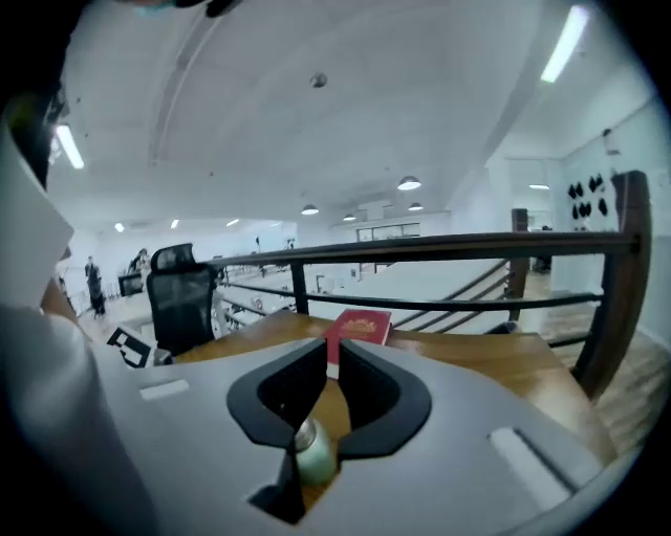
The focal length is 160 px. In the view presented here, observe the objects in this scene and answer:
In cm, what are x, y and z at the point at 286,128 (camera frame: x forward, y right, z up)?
(253.3, -98.9, 268.0)

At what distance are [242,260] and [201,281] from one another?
30.7cm

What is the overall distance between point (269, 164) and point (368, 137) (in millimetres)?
2562

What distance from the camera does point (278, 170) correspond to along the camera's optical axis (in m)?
3.898

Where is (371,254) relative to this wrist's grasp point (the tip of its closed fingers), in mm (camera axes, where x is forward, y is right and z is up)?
(442, 134, 75)

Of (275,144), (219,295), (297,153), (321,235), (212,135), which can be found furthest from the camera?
(321,235)

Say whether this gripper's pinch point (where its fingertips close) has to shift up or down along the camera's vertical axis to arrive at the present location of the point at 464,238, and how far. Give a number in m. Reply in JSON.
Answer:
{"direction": "up", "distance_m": 0.122}

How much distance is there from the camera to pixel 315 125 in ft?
8.399

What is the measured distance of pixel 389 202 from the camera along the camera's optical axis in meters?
5.470

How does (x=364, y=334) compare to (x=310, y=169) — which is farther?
(x=310, y=169)

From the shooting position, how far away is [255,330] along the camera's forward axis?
0.539 m

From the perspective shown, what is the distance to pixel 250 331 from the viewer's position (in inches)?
20.88

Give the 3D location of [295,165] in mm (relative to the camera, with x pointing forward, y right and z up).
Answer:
(3831, -1108, 2593)

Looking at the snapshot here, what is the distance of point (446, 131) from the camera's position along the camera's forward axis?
2415mm

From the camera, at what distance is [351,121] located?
252.9cm

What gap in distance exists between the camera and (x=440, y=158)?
3.341m

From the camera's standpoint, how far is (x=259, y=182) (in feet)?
13.872

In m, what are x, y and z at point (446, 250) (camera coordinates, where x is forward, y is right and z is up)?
(0.423, 0.337, 0.031)

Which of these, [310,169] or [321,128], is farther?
[310,169]

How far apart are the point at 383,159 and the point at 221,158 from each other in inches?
160.53

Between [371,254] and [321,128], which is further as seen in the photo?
[321,128]

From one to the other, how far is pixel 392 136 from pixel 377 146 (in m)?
0.429

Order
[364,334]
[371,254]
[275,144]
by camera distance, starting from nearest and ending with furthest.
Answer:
[364,334]
[371,254]
[275,144]

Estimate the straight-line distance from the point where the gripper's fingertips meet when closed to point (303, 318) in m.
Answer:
0.576

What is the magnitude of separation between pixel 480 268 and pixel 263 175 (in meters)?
5.243

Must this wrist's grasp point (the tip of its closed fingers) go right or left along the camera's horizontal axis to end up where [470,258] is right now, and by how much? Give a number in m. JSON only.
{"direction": "right", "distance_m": 0.420}

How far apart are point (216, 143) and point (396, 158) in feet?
14.300
